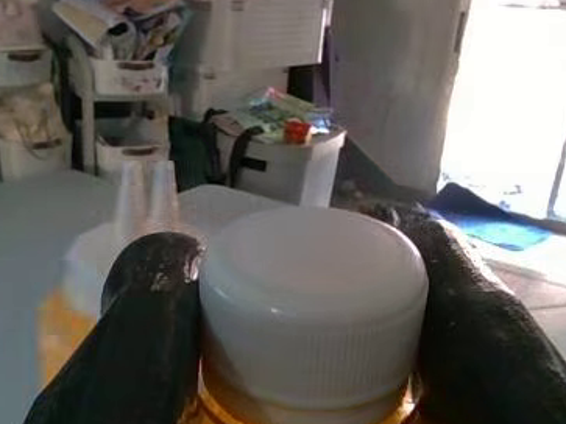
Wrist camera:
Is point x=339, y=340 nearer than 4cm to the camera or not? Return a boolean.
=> false
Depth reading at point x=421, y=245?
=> Depth: 8.7cm.
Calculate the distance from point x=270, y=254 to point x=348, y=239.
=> The distance is about 1.1cm.
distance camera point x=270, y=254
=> It's roughly 7.8cm from the lens.
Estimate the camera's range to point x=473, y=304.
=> Roughly 7.4cm.
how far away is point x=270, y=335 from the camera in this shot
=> The camera is 6.9cm from point x=270, y=335.
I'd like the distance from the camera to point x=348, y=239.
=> 8.2cm from the camera.
